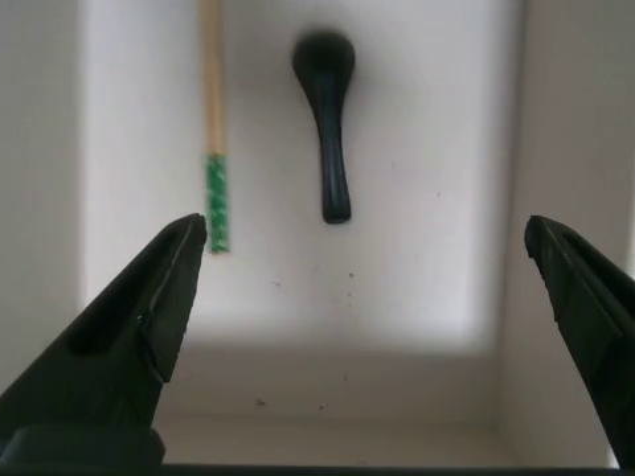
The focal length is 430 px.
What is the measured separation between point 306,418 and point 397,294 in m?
0.127

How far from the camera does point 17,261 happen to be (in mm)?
264

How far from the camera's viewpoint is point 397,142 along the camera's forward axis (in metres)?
0.328

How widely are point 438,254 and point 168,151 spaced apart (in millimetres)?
230

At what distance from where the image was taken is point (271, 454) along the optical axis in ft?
1.022

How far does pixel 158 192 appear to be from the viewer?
1.135 feet

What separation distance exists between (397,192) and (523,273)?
0.361 feet

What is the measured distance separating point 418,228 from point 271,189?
12.1 centimetres

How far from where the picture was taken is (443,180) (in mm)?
333

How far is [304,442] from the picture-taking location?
1.067 feet

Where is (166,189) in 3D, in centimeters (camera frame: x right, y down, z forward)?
(-11.9, -3.8, 34.6)

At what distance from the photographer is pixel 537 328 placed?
0.282m

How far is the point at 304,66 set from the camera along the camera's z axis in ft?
1.026

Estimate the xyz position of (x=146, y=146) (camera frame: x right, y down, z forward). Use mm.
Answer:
(-133, -72, 342)

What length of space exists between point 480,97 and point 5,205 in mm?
320

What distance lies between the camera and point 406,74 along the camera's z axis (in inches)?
12.50

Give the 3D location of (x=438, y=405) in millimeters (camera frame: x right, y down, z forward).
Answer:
(100, 138, 351)

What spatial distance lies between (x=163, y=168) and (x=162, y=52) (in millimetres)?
87
